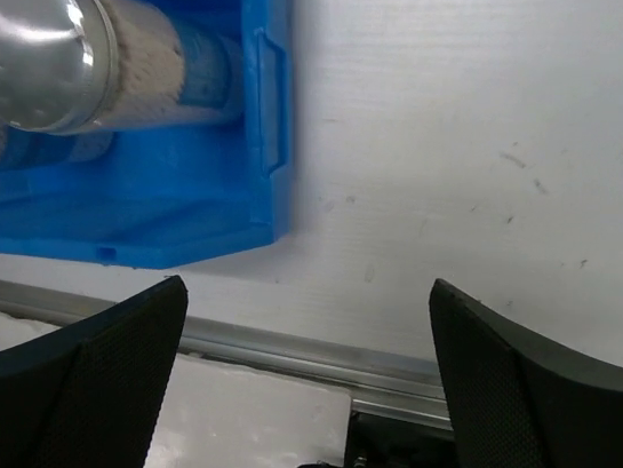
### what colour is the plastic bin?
The bin is bright blue.

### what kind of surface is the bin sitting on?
A scuffed, pale grey-white flat surface

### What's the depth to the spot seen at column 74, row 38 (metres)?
0.151 m

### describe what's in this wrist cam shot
Two dark gripper fingers reach in from the bottom over a pale, scuffed surface with a metal strip along its edge, and a blue plastic bin at the upper left holds metal-lidded containers.

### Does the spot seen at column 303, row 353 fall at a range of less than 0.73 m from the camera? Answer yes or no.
yes

